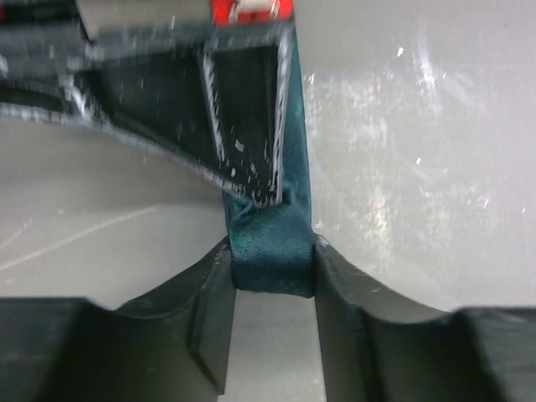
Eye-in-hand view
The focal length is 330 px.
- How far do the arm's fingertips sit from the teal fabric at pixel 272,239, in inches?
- 0.5 in
